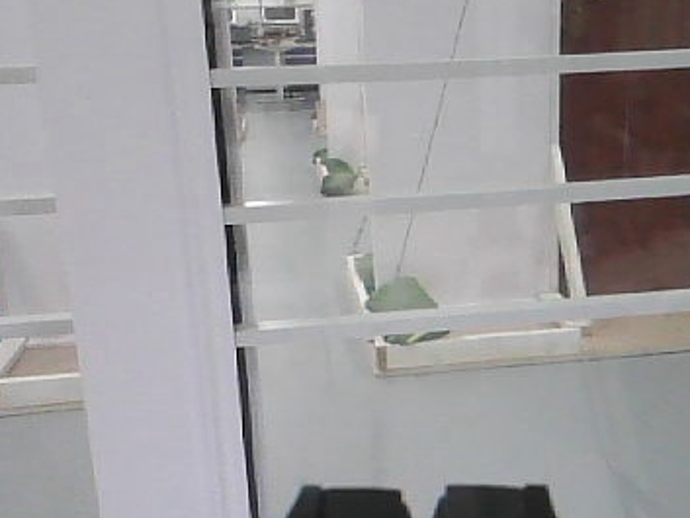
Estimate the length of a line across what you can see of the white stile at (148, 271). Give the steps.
True size ≈ 7.8 cm
Edges: (69, 283), (226, 260)
Size in the image = sqrt((226 - 69)^2 + (283 - 260)^2) = 159 px
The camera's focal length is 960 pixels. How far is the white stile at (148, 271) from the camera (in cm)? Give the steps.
Depth = focal length * true size / size in the image = 960 * 7.8 / 159 = 47.1 cm
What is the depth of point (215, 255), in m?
0.494
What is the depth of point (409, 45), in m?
0.506
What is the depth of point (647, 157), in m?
0.518
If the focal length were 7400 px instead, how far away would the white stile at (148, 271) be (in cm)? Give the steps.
Depth = focal length * true size / size in the image = 7400 * 7.8 / 159 = 363.0 cm
